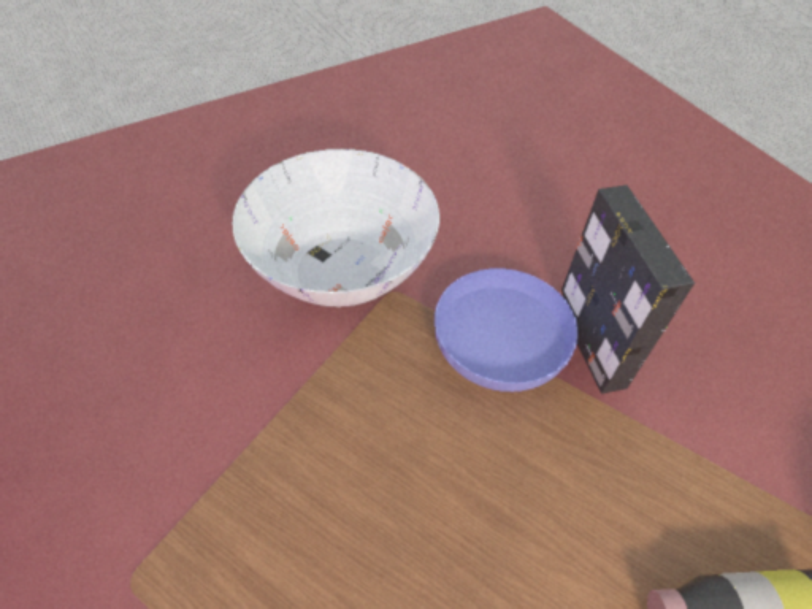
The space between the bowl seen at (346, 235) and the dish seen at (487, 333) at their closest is 36 millimetres.
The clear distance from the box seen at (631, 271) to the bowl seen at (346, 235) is 119 millimetres.
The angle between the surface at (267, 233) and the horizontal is 57 deg.
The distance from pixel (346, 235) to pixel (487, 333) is 176 millimetres.
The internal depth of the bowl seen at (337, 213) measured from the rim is 74 millimetres.
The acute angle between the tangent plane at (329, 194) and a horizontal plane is 57 deg.
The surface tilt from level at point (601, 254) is 90 deg.
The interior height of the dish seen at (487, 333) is 20 millimetres.
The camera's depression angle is 52 deg.
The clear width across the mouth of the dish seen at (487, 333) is 121 millimetres.
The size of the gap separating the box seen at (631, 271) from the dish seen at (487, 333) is 4 millimetres.
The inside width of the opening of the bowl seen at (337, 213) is 174 millimetres.
